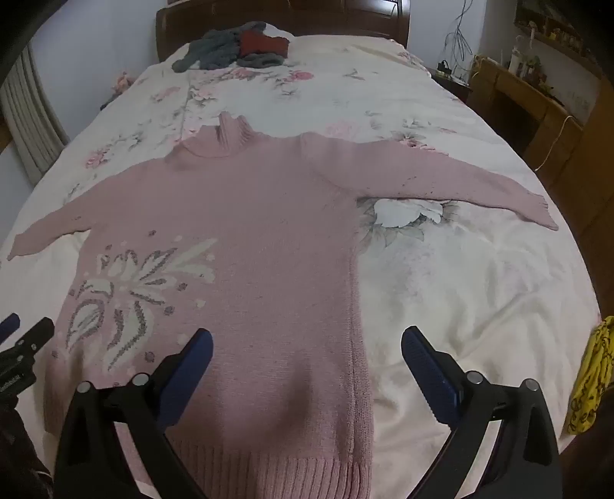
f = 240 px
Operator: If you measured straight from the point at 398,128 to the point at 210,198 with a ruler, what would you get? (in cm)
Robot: 39.9
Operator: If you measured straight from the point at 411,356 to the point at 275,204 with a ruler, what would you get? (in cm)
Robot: 26.1
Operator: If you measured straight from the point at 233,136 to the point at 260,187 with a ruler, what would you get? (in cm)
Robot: 19.8
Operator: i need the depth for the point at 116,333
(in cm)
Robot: 20.2
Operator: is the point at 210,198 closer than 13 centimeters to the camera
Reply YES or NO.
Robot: NO
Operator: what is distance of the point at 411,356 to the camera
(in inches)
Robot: 4.0
